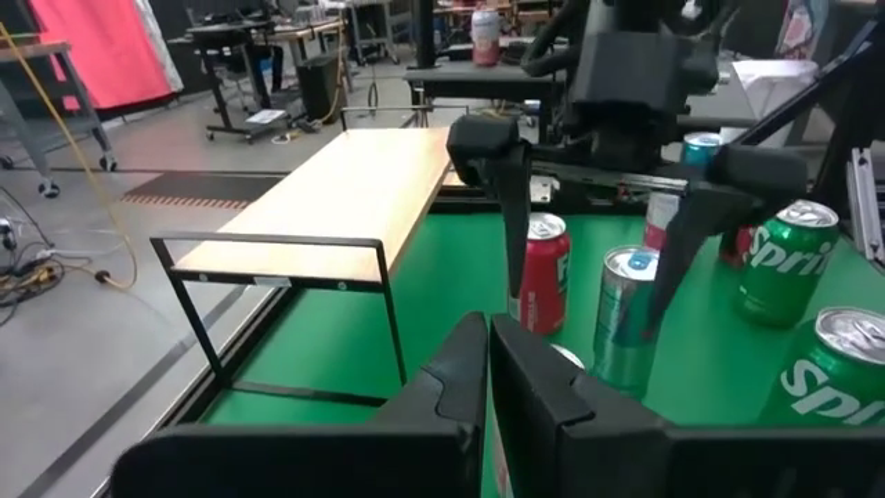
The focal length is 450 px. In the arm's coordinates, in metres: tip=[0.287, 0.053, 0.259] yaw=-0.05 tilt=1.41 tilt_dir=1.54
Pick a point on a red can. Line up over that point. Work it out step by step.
Red can: pixel (539, 305)
Going straight down, the gripper lands: below the image
Gap right in the image ≈ 0.067 m
Gap up in the image ≈ 0.293 m
Image right, in the arm's axes = (cos(yaw), sin(yaw)) = (cos(-0.05), sin(-0.05)) = (0.999, -0.050)
Image up, in the arm's axes = (-sin(yaw), cos(yaw)) = (0.050, 0.999)
Move = gap right × image right + gap up × image up = 0.067 × (0.999, -0.050) + 0.293 × (0.050, 0.999) = (0.082, 0.289) m
Target = tip + move = (0.287, 0.053) + (0.082, 0.289) = (0.369, 0.342) m
Length of the move = √(0.082² + 0.289²) = 0.300 m
Already lined up (within 0.02 m)? 0.300 ≥ 0.02, so no
